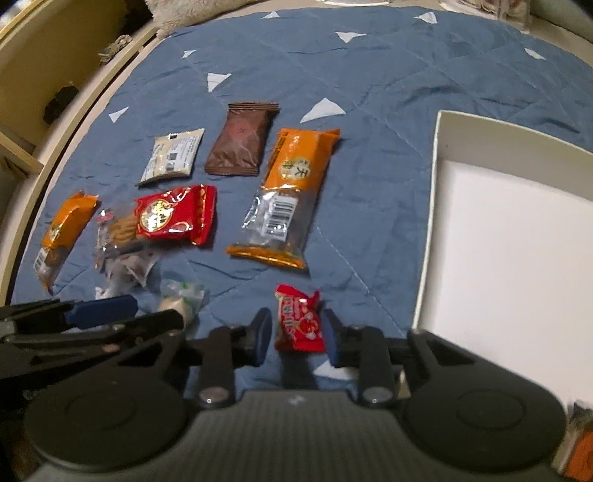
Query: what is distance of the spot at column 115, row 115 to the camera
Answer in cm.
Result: 32.9
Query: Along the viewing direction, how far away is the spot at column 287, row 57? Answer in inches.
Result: 11.5
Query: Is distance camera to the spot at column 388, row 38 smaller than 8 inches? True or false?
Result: false
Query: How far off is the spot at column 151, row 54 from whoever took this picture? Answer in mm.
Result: 385
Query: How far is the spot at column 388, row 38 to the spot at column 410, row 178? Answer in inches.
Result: 9.0
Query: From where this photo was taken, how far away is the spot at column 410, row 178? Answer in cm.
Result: 19.9
